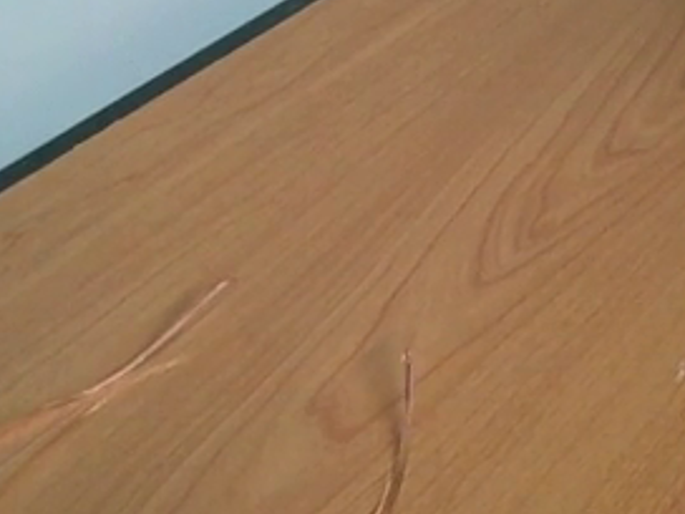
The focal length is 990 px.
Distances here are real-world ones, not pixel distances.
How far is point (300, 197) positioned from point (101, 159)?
98 millimetres

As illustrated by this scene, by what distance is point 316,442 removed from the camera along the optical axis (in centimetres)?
35.6

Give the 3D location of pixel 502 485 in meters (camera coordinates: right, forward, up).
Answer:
(0.056, 0.338, -0.079)

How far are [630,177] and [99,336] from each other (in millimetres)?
239

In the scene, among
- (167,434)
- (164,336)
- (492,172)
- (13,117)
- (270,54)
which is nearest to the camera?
(167,434)

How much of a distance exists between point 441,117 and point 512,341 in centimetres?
13.9

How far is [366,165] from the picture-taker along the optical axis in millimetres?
455

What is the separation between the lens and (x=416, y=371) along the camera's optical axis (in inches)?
14.71

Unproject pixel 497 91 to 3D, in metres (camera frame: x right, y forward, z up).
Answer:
(0.077, 0.486, 0.082)

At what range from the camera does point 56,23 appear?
0.478 meters

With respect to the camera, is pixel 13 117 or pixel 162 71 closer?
pixel 13 117

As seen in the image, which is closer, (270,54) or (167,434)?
(167,434)

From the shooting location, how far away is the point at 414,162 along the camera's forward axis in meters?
0.454

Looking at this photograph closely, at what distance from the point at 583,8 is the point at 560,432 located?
273 mm

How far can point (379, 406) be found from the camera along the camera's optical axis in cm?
36.4

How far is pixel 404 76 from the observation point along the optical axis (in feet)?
1.635

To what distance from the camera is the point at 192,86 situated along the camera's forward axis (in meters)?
0.502

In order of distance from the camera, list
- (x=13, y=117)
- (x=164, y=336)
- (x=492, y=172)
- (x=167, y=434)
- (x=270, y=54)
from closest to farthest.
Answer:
(x=167, y=434), (x=164, y=336), (x=492, y=172), (x=13, y=117), (x=270, y=54)

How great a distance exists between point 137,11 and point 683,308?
1.004 feet

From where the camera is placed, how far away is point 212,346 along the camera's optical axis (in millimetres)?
389

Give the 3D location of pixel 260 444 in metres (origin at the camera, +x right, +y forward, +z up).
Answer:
(-0.029, 0.357, -0.067)

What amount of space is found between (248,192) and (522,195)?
122 millimetres

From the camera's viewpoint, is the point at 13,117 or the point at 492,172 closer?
the point at 492,172
